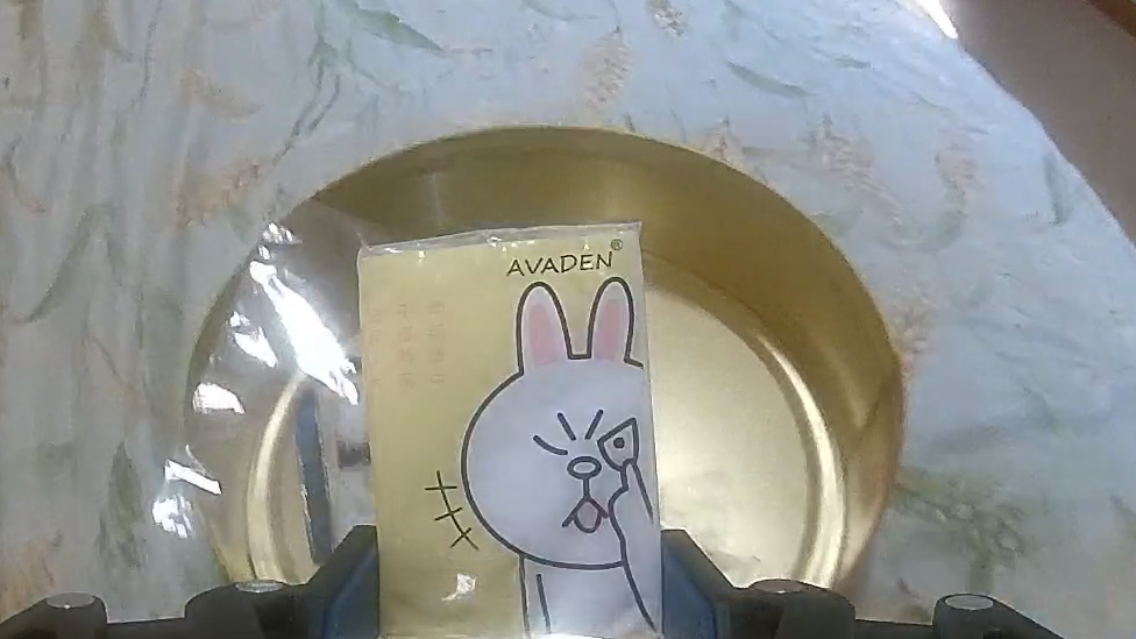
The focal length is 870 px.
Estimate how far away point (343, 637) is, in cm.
10.9
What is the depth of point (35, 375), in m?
0.395
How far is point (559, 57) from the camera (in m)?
0.553
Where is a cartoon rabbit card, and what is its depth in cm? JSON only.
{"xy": [506, 384], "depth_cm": 13.5}
